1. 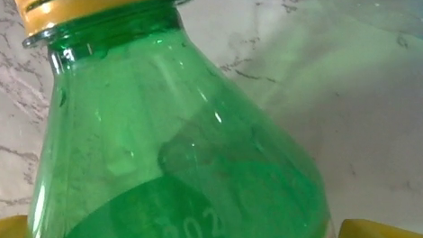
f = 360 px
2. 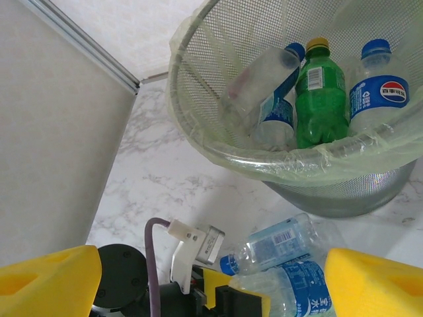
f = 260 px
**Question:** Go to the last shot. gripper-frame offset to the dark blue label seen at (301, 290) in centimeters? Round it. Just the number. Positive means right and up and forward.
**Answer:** (11, -21, 16)

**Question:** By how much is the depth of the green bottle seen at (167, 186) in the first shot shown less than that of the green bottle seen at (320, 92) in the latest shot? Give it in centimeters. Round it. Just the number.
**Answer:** 26

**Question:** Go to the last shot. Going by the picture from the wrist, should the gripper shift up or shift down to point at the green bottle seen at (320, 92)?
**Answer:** up

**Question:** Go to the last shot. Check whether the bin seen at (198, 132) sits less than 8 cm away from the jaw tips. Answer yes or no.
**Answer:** no

